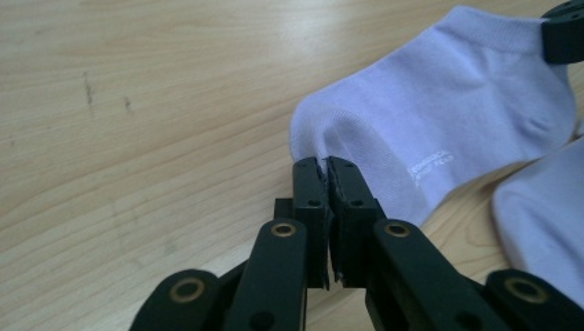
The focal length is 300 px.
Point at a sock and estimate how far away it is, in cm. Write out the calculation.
Location: (456, 109)
Opposite edges: (396, 51), (468, 180)
Span in pixels = √((468 - 396)² + (180 - 51)²) = 148 px
Actual span ≈ 8.0 cm
Depth = focal length · actual span / span in pixels = 300 · 8.0 / 148 = 16.2 cm
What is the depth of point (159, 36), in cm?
21.9
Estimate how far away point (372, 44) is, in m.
0.241
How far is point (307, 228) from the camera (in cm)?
7.9
